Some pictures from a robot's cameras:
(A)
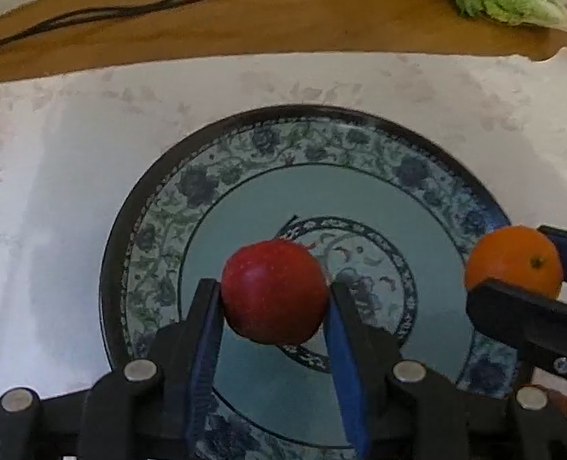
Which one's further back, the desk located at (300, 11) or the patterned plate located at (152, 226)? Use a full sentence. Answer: Between the desk located at (300, 11) and the patterned plate located at (152, 226), the greater distance from the camera belongs to the desk.
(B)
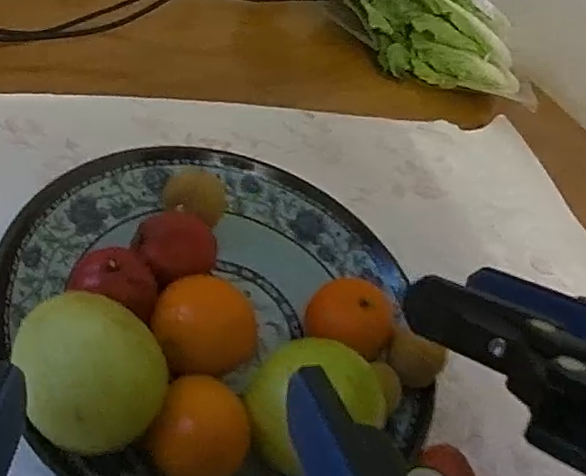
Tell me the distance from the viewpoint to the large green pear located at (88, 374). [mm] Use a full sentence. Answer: The camera depth at the large green pear located at (88, 374) is 128 millimeters.
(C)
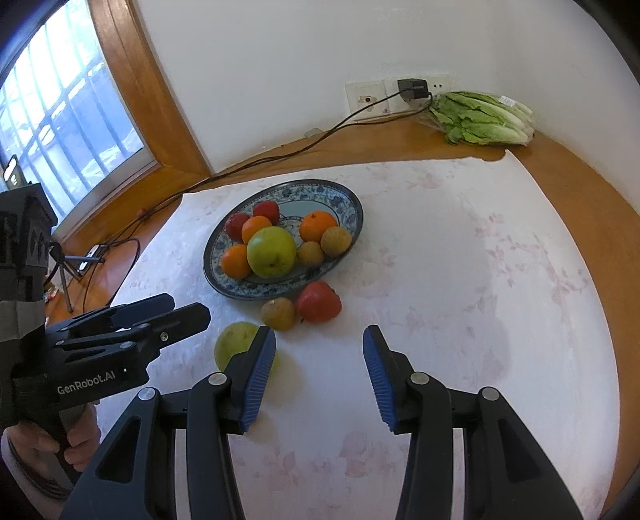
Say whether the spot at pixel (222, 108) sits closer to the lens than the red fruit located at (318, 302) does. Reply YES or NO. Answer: NO
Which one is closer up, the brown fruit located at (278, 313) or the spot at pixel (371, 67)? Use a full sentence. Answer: Comparing the brown fruit located at (278, 313) with the spot at pixel (371, 67), the nearer to the camera is the brown fruit located at (278, 313).
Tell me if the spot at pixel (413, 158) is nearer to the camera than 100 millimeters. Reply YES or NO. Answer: NO
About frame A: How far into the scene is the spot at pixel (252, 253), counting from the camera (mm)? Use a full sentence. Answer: The spot at pixel (252, 253) sits 112 millimeters from the camera.
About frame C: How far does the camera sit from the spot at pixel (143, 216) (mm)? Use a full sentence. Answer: By my estimate, the spot at pixel (143, 216) is 452 millimeters from the camera.
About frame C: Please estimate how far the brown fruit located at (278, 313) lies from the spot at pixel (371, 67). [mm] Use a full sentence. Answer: The vector from the brown fruit located at (278, 313) to the spot at pixel (371, 67) has a length of 521 millimeters.
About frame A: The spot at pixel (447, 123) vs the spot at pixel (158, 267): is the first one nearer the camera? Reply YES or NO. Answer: NO
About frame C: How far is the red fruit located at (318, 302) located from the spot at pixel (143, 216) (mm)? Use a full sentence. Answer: In the real scene, the red fruit located at (318, 302) and the spot at pixel (143, 216) are separated by 514 millimeters, point to point.
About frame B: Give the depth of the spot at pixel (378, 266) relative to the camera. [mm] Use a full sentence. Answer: The spot at pixel (378, 266) lies at roughly 247 millimeters from the camera.
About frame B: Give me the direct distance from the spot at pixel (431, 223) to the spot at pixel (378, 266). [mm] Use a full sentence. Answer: As the crow flies, the spot at pixel (431, 223) to the spot at pixel (378, 266) is 83 millimeters.
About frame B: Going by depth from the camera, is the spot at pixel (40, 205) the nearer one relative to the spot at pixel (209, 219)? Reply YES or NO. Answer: YES
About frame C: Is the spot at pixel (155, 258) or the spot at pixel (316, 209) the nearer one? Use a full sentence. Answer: The nearer to the camera, of the spot at pixel (155, 258) and the spot at pixel (316, 209), is the spot at pixel (316, 209).
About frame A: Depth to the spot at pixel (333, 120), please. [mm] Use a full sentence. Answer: The spot at pixel (333, 120) has a depth from the camera of 193 millimeters.
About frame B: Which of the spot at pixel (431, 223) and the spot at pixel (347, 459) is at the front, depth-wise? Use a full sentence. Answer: Between the spot at pixel (431, 223) and the spot at pixel (347, 459), the one that comes first in depth is the spot at pixel (347, 459).
